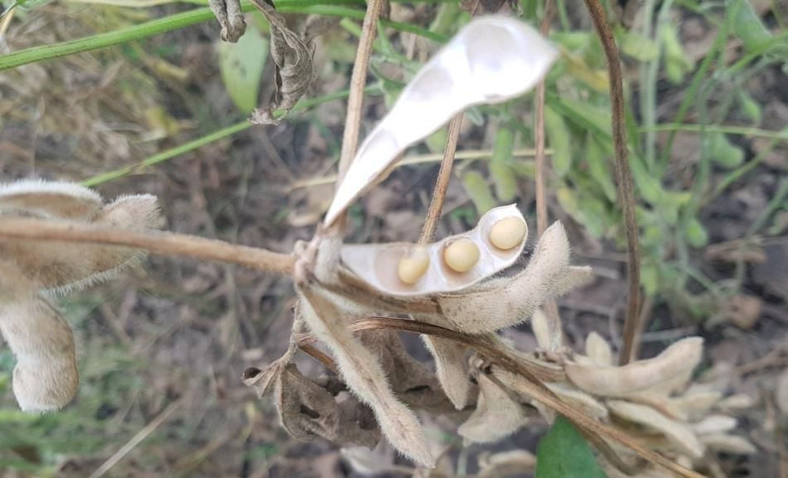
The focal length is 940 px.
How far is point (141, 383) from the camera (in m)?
0.394
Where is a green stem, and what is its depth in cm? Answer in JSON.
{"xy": [209, 139], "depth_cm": 26.8}
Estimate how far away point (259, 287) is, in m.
0.428
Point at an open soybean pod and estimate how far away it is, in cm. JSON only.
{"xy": [450, 93], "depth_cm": 15.7}
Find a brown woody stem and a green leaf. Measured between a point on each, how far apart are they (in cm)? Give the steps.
Brown woody stem: at (442, 182), depth ~ 20.8 cm
Green leaf: at (244, 67), depth ~ 34.1 cm
Gap in the image plane ~ 8.2 cm
Depth gap = 34.1 - 20.8 = 13.3 cm
Distance = sqrt(gap in the image plane**2 + depth gap**2) = sqrt(8.2**2 + 13.3**2) = 15.6 cm
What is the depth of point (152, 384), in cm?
39.9
